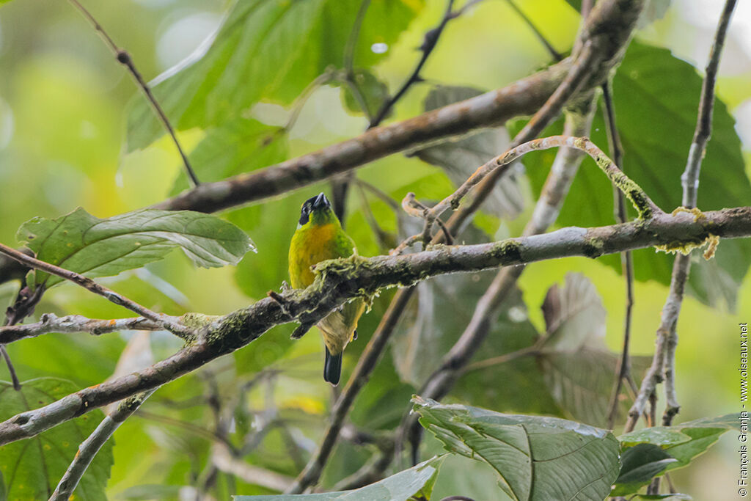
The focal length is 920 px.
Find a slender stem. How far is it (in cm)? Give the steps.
Location: (625, 260)
Endpoints: (607, 83), (614, 425)
Span in pixels = sqrt((614 - 607)**2 + (425 - 83)**2) = 342 px
True span ~ 23.4 cm
Depth = focal length * true span / span in pixels = 920 * 23.4 / 342 = 62.9 cm
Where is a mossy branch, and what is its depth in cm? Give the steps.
Location: (514, 155)
Endpoints: (406, 198), (627, 176)
Span in pixels = sqrt((627 - 406)**2 + (198 - 176)**2) = 222 px
True span ~ 10.9 cm
Depth = focal length * true span / span in pixels = 920 * 10.9 / 222 = 45.2 cm
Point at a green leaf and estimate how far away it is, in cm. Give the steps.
Location: (129, 241)
Endpoints: (21, 241), (248, 239)
Span in pixels = sqrt((248 - 21)**2 + (241 - 239)**2) = 227 px
True span ~ 12.4 cm
Depth = focal length * true span / span in pixels = 920 * 12.4 / 227 = 50.3 cm
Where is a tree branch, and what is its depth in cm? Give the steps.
Location: (507, 274)
Endpoints: (399, 451), (594, 100)
Span in pixels = sqrt((594 - 399)**2 + (451 - 100)**2) = 402 px
True span ~ 31.9 cm
Depth = focal length * true span / span in pixels = 920 * 31.9 / 402 = 73.0 cm
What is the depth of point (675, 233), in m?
0.43
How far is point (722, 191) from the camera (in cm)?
70.7
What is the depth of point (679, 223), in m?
0.43
